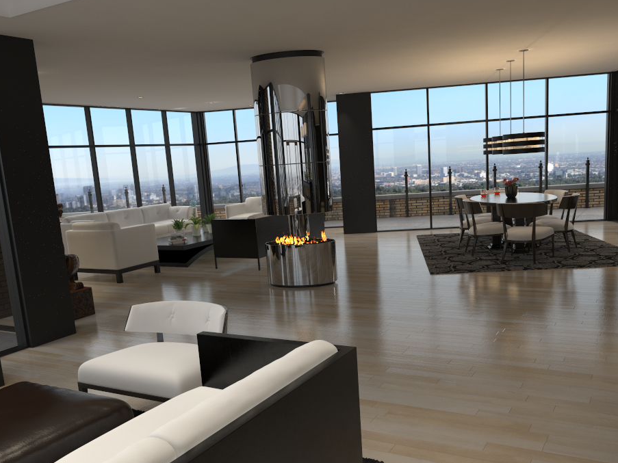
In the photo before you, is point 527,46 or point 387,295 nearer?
point 387,295

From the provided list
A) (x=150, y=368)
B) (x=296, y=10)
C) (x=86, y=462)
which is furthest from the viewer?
(x=296, y=10)

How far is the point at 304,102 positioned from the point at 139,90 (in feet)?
11.8

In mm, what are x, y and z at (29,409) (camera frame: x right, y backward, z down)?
(-1271, -2706, 813)

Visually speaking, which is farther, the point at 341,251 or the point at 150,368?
the point at 341,251

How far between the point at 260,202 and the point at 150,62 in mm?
5490

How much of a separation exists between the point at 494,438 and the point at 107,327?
13.8 ft

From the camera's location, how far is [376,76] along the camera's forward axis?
9.76 m

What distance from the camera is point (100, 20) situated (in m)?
5.08

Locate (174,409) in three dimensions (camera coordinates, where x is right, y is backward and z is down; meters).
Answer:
(-0.57, -2.52, 0.76)

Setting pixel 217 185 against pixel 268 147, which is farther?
pixel 217 185

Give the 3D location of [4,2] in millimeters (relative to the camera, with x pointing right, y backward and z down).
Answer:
(-2312, -4762, -1733)

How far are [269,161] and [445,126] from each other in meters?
5.70

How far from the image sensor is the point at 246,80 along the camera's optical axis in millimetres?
9156

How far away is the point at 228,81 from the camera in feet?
29.9

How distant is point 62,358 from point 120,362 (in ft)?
6.48

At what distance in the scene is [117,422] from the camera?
2.78m

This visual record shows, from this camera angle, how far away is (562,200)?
8.27 metres

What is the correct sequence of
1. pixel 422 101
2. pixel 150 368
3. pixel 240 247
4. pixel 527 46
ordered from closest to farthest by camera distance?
pixel 150 368 → pixel 527 46 → pixel 240 247 → pixel 422 101

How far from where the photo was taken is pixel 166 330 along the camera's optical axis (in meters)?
3.89

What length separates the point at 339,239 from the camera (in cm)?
1159

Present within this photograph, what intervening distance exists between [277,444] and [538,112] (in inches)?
434

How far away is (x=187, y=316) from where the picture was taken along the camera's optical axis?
384 centimetres
